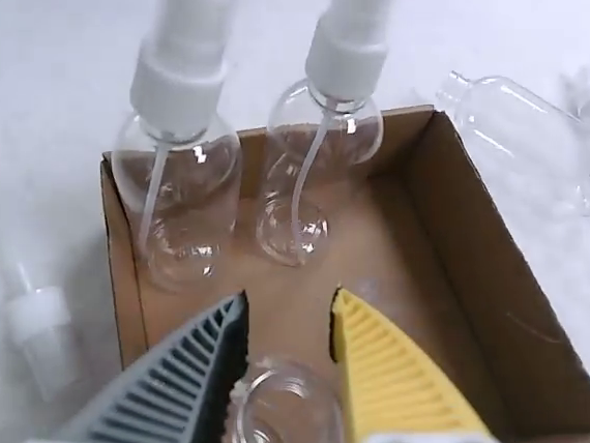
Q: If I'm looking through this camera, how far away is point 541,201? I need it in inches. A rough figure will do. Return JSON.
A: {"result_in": 11}
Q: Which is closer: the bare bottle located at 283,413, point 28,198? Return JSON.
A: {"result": "bare bottle located at 283,413"}
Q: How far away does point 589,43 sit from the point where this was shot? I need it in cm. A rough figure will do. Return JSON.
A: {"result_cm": 37}
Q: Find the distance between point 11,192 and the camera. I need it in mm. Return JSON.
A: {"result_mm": 234}
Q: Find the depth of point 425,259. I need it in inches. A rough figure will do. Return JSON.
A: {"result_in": 10}
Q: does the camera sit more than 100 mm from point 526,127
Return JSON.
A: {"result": true}
